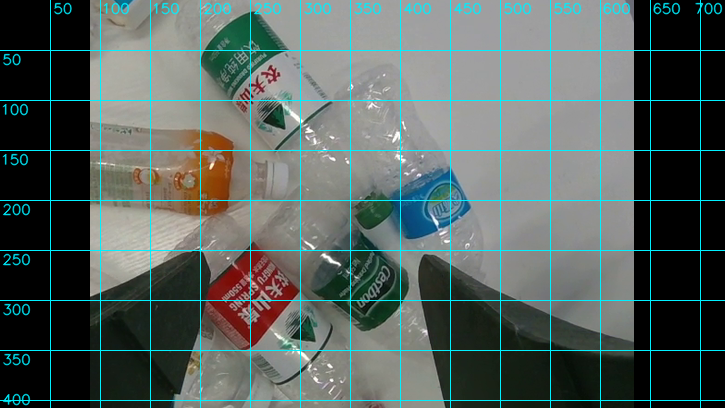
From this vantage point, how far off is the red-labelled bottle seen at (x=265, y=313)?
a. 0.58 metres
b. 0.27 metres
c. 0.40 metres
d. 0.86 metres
b
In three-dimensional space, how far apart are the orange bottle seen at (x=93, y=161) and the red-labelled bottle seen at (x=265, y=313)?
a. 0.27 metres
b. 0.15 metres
b
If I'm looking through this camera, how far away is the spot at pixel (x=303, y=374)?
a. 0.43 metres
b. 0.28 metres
b
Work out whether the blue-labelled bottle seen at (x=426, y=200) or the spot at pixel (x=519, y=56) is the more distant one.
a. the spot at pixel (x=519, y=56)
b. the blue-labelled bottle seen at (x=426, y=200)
a
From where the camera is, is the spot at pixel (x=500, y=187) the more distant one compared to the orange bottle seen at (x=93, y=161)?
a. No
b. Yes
b
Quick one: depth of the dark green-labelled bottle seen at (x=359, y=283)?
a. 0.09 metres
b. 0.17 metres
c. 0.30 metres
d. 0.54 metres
c
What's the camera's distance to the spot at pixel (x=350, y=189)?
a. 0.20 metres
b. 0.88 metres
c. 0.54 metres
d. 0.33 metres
d
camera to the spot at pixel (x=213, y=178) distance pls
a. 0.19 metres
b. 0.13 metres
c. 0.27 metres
c
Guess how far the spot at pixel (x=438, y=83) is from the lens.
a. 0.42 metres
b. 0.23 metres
a
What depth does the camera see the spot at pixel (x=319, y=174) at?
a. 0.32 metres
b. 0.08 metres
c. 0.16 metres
a
